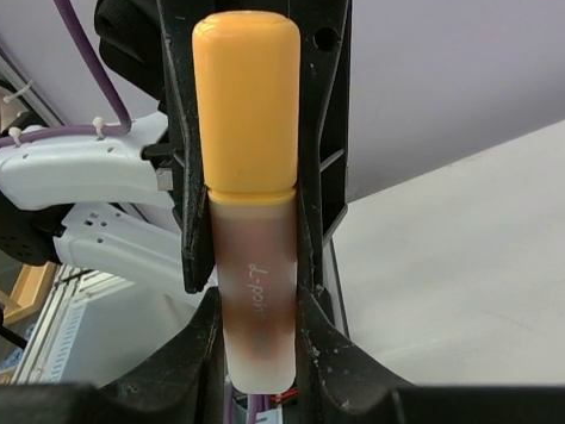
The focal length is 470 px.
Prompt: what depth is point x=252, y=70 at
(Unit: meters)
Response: Somewhere near 0.099 meters.

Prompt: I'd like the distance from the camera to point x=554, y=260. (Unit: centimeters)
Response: Depth: 49.2 centimeters.

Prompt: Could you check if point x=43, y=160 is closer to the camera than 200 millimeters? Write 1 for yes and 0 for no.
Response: 0

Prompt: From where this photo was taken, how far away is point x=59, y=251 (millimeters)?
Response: 439 millimeters, roughly.

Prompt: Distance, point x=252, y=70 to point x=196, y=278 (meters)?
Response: I get 0.053 meters.

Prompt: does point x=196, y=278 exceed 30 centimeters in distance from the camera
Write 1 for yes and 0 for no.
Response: 0

